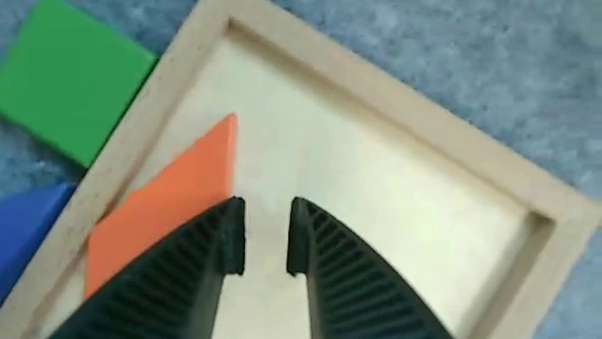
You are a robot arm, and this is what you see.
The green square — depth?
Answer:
Approximately 12.8 cm
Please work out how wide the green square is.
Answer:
Approximately 3.4 cm
